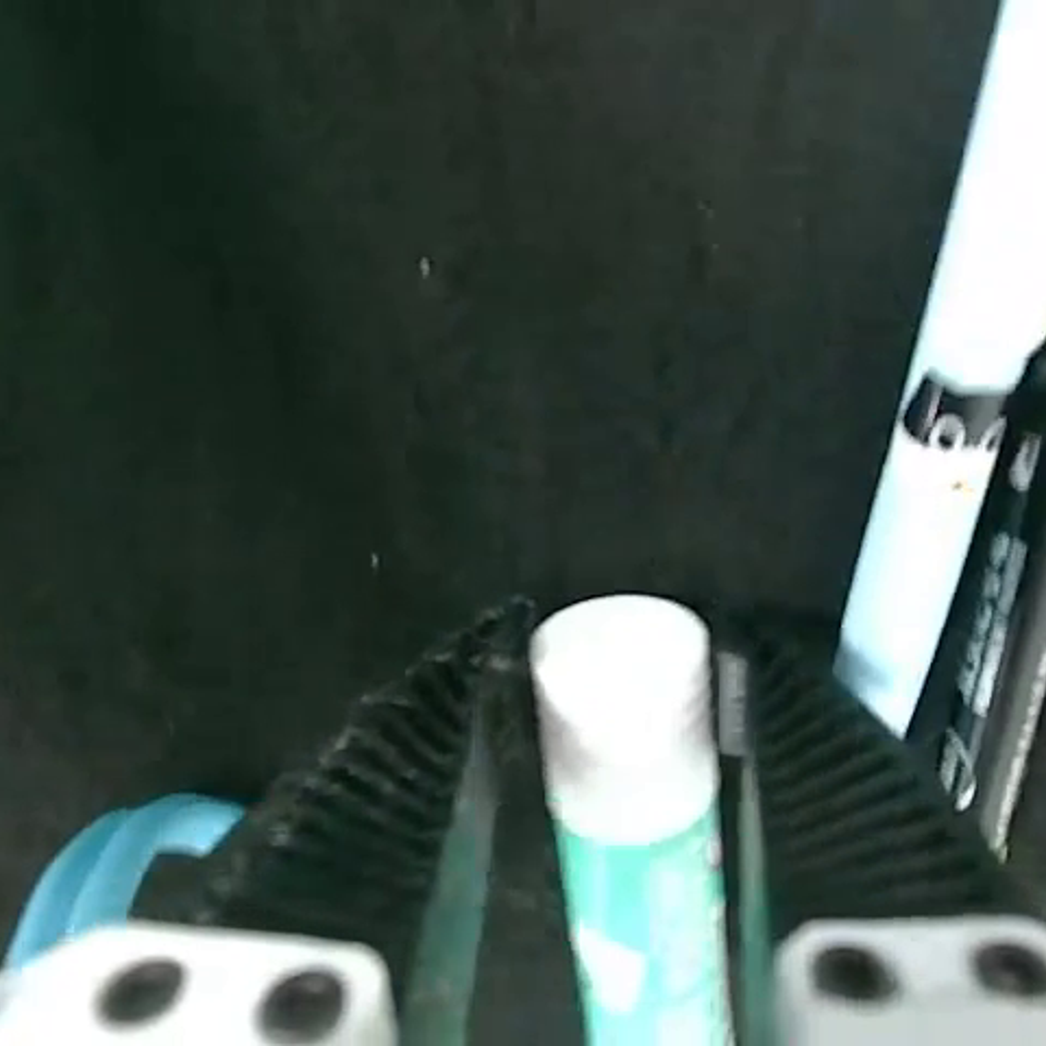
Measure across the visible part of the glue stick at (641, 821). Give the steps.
True size ≈ 2.1 cm
Edge pixels: (555, 827), (715, 817)
Size in pixels = √((715 − 555)² + (827 − 817)²) = 160 px
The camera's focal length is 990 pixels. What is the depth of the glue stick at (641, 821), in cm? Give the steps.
Depth = focal length × true size / size in pixels = 990 × 2.1 / 160 = 13.0 cm
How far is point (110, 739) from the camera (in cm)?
15.2
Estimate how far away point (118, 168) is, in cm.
10.6
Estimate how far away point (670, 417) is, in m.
0.117
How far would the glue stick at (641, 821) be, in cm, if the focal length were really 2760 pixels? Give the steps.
Depth = focal length × true size / size in pixels = 2760 × 2.1 / 160 = 36.2 cm
